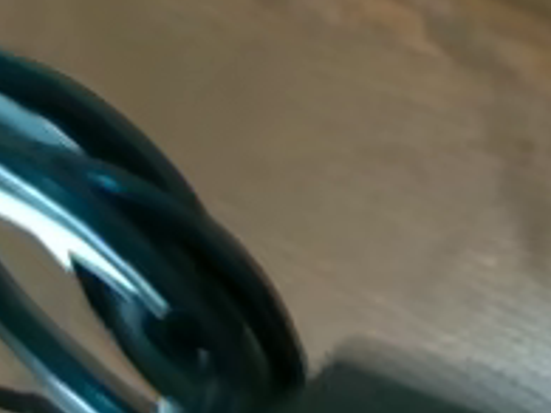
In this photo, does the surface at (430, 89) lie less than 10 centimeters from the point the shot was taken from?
no
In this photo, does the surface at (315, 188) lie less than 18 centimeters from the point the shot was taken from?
no
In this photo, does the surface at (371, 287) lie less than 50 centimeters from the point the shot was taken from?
yes
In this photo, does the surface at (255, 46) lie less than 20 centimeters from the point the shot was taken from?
no
